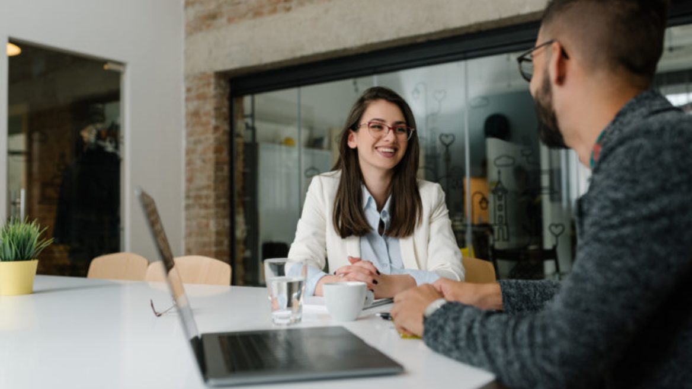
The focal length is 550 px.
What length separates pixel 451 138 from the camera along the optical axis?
386 centimetres

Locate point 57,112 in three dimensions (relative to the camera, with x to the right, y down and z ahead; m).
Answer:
(-2.10, -0.59, 4.00)

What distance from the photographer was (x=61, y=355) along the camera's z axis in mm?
988

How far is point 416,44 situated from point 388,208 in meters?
2.22

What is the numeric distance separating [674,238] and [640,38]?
36cm

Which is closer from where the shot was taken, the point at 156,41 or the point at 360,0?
the point at 360,0

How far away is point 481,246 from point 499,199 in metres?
0.35

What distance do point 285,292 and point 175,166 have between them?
390 cm

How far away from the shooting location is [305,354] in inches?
35.0

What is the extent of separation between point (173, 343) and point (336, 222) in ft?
3.50

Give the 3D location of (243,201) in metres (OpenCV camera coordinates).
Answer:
(-0.92, 0.06, 4.95)

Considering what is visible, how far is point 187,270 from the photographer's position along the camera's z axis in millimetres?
2387

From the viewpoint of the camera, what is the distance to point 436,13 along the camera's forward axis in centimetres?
368

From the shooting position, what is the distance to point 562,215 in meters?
3.56

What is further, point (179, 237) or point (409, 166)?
point (179, 237)

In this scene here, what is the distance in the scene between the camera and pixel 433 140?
3.90 m

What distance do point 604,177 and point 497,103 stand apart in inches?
121

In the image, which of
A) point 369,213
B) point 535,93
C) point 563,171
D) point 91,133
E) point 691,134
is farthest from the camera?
point 91,133

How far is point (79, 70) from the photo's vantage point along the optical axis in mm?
4172

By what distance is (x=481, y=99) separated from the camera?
3750 mm

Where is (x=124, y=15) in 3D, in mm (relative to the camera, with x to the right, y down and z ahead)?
(-1793, -1450, 4449)

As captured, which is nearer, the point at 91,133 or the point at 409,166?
the point at 409,166

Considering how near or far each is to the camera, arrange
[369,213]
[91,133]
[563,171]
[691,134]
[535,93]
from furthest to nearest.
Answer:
[91,133] > [563,171] > [369,213] > [535,93] > [691,134]
